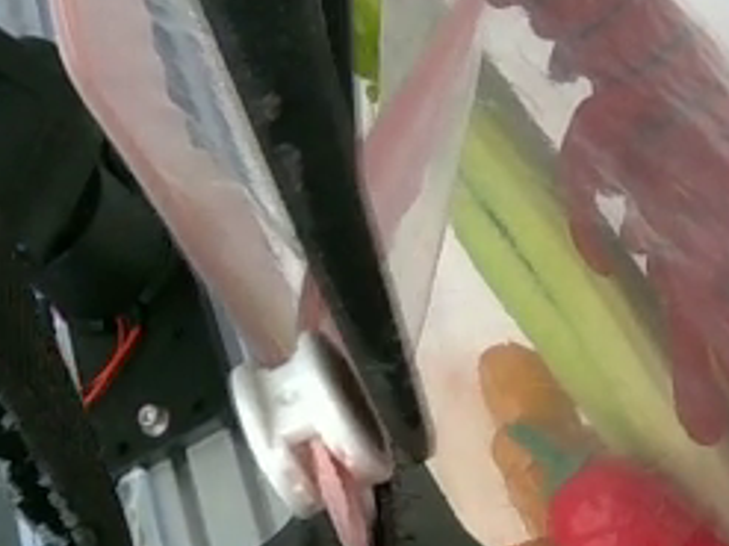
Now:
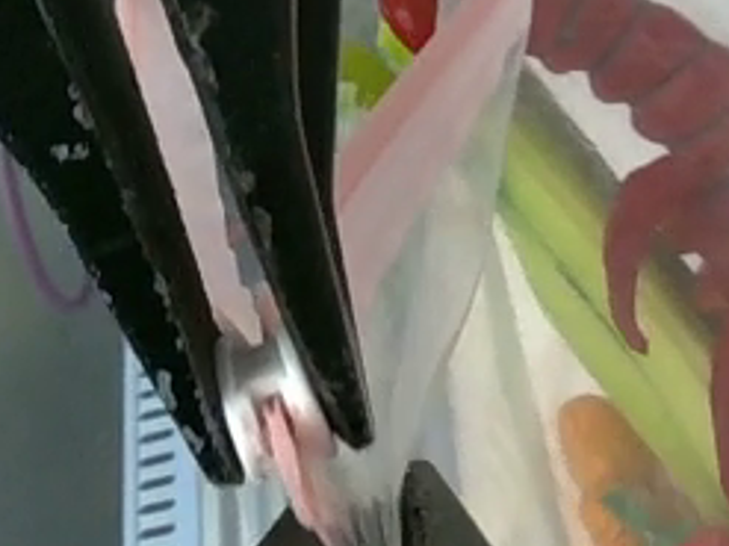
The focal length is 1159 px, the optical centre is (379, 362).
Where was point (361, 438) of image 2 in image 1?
moved
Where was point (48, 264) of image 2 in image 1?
out of view
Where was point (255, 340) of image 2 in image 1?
moved
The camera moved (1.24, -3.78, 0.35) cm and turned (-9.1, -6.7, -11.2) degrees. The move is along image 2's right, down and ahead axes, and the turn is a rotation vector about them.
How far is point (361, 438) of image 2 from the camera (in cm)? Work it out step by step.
In image 1: it moved, so can't triangulate
Depth by eye: about 14.7 cm
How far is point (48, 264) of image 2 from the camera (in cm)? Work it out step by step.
In image 1: out of view, so can't triangulate
Depth by eye: about 58.7 cm
